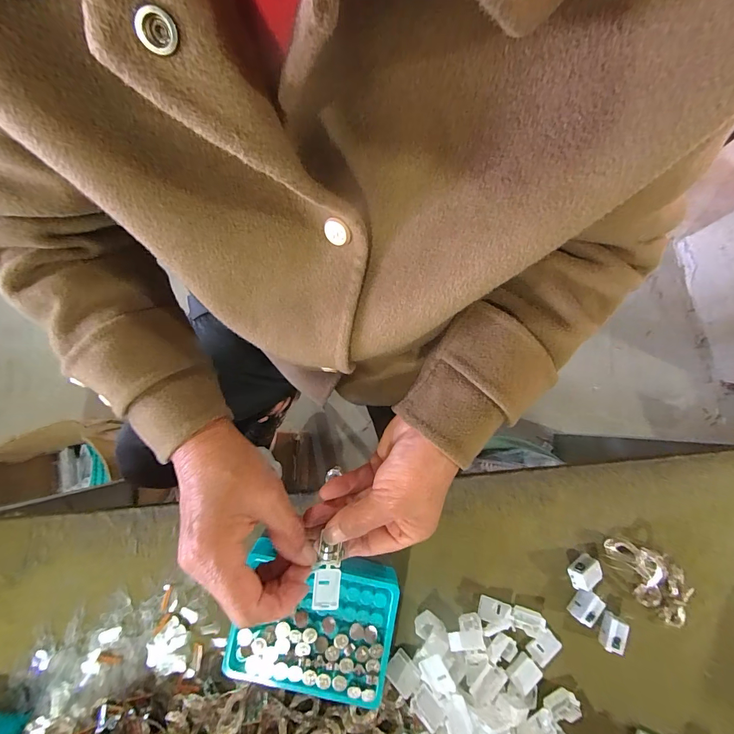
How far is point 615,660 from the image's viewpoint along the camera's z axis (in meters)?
0.315

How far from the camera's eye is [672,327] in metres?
1.073

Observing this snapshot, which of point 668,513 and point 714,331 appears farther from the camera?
point 714,331

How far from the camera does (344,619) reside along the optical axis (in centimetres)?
29.7

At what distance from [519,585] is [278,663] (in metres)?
0.216

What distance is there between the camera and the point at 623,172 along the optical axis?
0.142 meters

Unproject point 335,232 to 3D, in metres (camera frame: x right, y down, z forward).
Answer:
(-0.018, -0.074, 0.199)

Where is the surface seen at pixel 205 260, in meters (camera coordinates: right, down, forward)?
(-0.088, -0.058, 0.197)

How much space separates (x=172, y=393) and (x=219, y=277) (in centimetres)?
9.3

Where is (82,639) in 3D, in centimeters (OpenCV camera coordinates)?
(-25.4, 24.3, 32.1)

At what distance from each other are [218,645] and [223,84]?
0.406m

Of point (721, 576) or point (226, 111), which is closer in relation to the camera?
point (226, 111)

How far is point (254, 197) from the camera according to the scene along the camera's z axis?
0.186 metres

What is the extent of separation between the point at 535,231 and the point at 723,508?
0.358 m

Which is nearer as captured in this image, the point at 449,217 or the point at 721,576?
the point at 449,217

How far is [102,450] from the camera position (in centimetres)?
76.4

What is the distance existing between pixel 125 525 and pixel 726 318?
1.343m

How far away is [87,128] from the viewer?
5.88 inches

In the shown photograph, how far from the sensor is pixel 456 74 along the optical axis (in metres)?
0.144

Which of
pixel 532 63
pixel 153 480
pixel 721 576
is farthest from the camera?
pixel 153 480

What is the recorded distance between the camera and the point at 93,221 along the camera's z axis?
252 mm

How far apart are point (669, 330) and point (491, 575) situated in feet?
3.699

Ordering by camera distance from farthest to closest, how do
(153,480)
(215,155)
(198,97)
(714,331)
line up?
(714,331)
(153,480)
(215,155)
(198,97)
